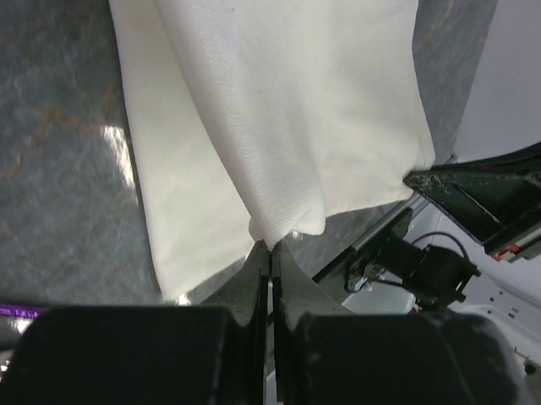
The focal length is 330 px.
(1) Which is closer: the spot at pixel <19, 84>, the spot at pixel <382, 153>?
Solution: the spot at pixel <19, 84>
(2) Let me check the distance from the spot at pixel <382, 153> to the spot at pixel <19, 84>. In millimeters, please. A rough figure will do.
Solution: roughly 242 mm
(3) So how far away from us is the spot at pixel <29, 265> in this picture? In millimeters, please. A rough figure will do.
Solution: roughly 192 mm
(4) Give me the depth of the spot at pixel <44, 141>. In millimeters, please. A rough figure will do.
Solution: roughly 171 mm
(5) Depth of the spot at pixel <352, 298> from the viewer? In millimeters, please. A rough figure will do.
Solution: roughly 627 mm
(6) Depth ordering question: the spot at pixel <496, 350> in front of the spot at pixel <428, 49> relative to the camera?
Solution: yep
